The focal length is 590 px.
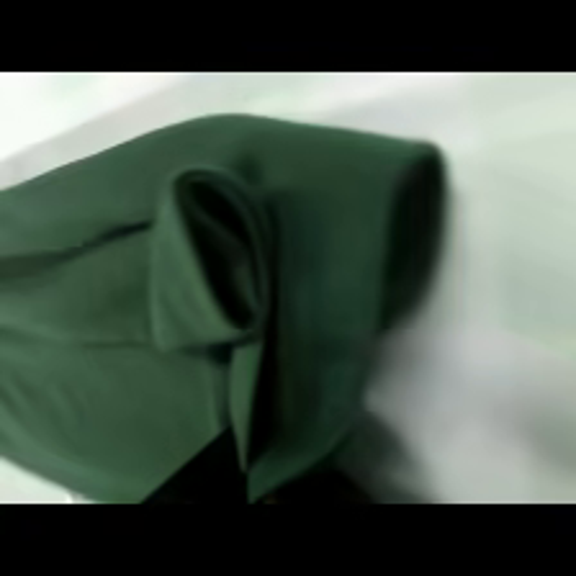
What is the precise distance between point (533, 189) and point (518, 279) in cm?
1.9

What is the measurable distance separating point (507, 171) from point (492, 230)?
1.3 centimetres

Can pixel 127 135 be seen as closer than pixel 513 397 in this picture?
No

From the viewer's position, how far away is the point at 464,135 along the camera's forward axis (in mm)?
118

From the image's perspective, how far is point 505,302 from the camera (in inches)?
5.03

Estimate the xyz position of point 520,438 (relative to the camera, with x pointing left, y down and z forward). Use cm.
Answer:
(-6.4, 2.8, 13.9)

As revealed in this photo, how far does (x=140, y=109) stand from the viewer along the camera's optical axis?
181 millimetres

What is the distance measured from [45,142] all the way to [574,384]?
0.197 meters

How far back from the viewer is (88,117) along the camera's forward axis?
0.659ft

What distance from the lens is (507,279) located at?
4.93 inches

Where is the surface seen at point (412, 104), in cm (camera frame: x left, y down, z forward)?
(-3.4, -4.5, 12.3)

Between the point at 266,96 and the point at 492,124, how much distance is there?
5.7 centimetres

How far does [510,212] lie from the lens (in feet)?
0.390

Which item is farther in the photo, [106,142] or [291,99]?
[106,142]

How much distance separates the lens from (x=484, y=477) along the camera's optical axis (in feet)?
0.494

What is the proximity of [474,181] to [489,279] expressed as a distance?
0.022 m

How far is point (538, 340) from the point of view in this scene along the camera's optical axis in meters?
0.126

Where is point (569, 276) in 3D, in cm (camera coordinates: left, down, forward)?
(-6.3, -0.9, 11.7)

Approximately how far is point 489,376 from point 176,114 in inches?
4.41

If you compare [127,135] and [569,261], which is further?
[127,135]

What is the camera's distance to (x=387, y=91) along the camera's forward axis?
0.414 feet
